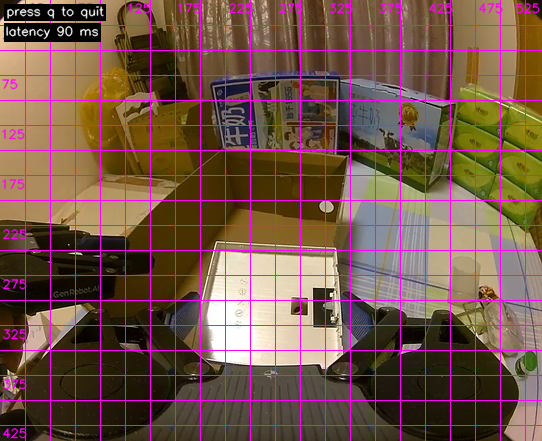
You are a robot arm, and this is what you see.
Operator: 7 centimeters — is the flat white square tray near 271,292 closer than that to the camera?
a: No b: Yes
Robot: a
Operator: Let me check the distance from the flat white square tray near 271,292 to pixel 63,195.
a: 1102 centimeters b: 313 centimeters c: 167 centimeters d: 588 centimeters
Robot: c
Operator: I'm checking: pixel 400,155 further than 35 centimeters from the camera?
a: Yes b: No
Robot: a
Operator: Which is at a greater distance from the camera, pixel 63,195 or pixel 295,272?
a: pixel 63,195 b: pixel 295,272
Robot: a
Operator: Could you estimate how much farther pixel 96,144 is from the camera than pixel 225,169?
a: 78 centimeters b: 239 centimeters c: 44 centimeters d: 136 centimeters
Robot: a
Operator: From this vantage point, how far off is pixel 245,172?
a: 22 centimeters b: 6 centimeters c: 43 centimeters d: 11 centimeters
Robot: c
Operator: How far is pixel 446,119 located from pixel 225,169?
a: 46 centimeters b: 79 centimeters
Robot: a
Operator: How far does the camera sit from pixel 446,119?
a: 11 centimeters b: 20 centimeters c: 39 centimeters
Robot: c
